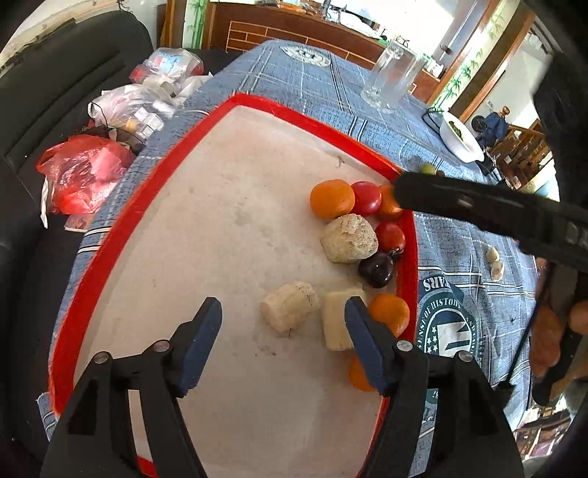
Drag the white bowl at [466, 150] horizontally toward the nearest side edge of the frame. Which of its sides is at the back, right or left?
[a] left
[b] right
a

Suppose the arm on whichever side of the frame is closer handles the white bowl at [466, 150]. Is that the left-side arm?
[a] yes
[b] no
b

